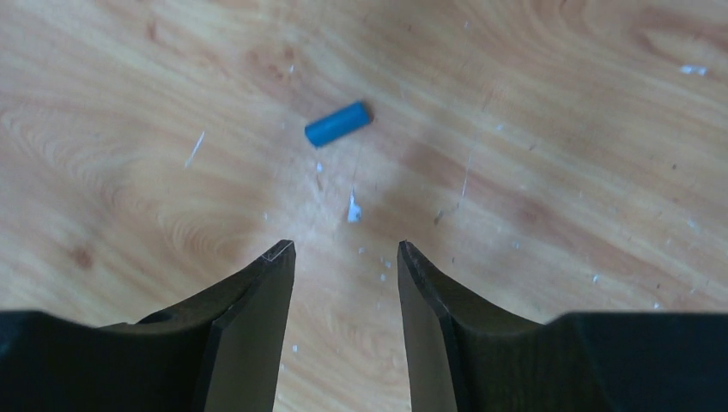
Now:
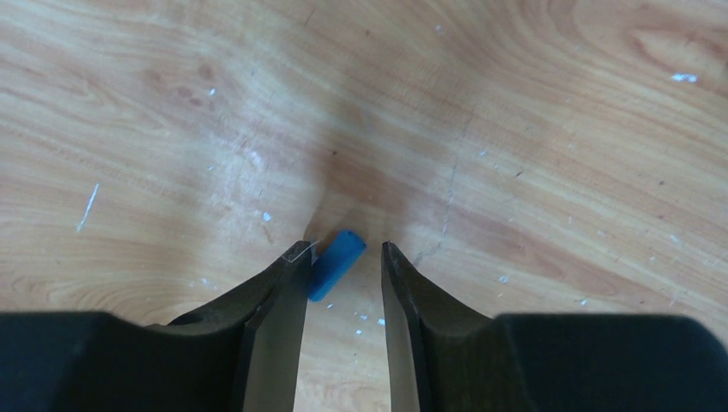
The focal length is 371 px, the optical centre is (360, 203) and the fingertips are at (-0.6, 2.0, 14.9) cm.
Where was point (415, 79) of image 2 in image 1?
[445, 64]
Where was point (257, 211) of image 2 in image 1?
[312, 162]
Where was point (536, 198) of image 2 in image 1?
[548, 171]
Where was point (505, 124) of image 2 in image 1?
[520, 103]
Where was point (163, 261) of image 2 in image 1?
[239, 196]
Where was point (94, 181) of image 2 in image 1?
[202, 130]
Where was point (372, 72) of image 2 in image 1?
[411, 58]
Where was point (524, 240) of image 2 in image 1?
[535, 209]
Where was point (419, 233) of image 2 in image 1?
[441, 193]
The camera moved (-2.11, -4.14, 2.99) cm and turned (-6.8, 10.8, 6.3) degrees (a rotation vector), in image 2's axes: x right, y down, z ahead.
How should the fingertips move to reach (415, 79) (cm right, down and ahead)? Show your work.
Same point in image 1: (445, 64)
Lens distortion: small
With the camera's turn undone = (445, 64) rotated by (6.8, -10.8, -6.3) degrees = (358, 10)
Disparity in y = 10 - 79 = -69 px
Pixels from centre = 10 - 203 = -193 px
Depth = (focal length · move down - pixels from centre · move ahead) / disparity = (371 · (-4.14) - (-193) · 2.99) / (-69) = (-1535.94 - (-577.07)) / (-69) = -958.87 / (-69) = 13.9 cm
Right of the camera = (x - centre x) · depth / focal length = (415 - 360) · 13.9 / 371 = 2.1 cm
Down from the camera = (y - centre y) · depth / focal length = (79 - 203) · 13.9 / 371 = -4.6 cm
Offset = (right, down, depth) - fingertips = (2.1, -4.6, 13.9) - (-0.6, 2.0, 14.9) = (2.7, -6.6, -1.0) cm
Between the fingers? no
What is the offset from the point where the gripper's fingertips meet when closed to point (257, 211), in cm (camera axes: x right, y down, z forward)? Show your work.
Same point in image 1: (312, 162)
Lens distortion: small
With the camera's turn undone = (312, 162) rotated by (6.8, -10.8, -6.3) degrees = (229, 124)
Disparity in y = 124 - 211 = -87 px
Pixels from centre = 124 - 203 = -79 px
Depth = (focal length · move down - pixels from centre · move ahead) / disparity = (371 · (-4.14) - (-79) · 2.99) / (-87) = (-1535.94 - (-236.21)) / (-87) = -1299.73 / (-87) = 14.9 cm
Right of the camera = (x - centre x) · depth / focal length = (257 - 360) · 14.9 / 371 = -4.1 cm
Down from the camera = (y - centre y) · depth / focal length = (211 - 203) · 14.9 / 371 = 0.3 cm
Offset = (right, down, depth) - fingertips = (-4.1, 0.3, 14.9) - (-0.6, 2.0, 14.9) = (-3.5, -1.7, 0.0) cm
Between the fingers? maybe
